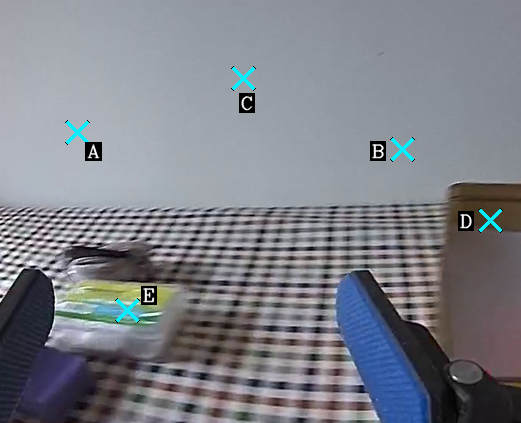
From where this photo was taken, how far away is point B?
40.0cm.

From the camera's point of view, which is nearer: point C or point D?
Point D.

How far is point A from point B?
31.6cm.

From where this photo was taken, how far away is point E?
26.5cm.

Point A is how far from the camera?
44.3cm.

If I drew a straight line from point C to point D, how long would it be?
23.7cm.

